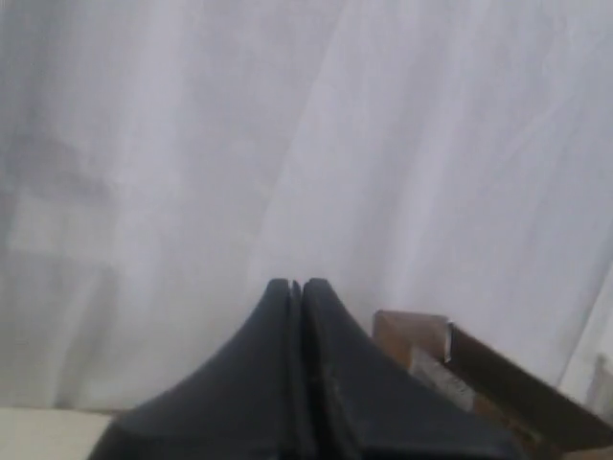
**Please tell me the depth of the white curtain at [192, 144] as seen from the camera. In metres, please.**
About 0.607 m

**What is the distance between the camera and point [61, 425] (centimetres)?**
About 60.1 cm

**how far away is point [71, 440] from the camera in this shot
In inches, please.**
About 22.8 in

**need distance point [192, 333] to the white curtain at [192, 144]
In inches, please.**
About 10.4 in

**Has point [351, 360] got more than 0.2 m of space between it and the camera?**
No

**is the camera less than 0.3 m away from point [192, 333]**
No

